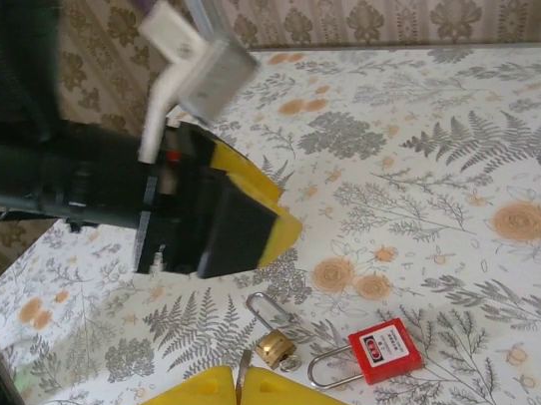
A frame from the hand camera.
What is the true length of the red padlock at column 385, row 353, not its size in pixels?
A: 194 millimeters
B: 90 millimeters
B
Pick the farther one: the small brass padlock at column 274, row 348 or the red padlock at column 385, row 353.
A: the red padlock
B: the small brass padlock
B
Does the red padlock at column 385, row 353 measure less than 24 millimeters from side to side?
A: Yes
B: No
B
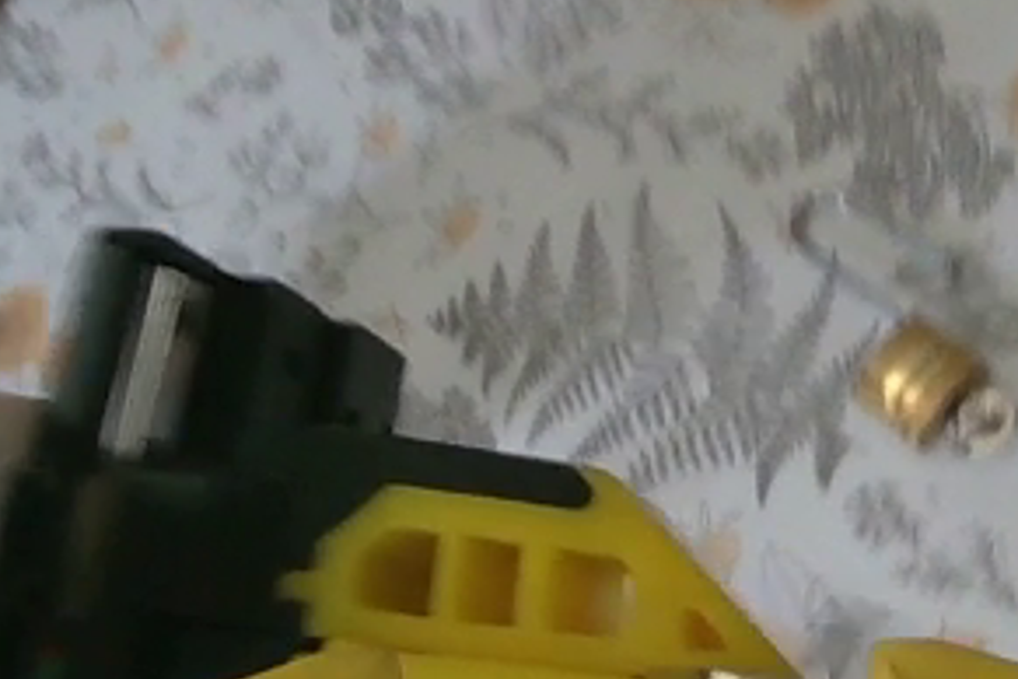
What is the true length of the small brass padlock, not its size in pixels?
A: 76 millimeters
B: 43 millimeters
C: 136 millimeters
B
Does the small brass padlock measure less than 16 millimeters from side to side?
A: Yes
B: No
B
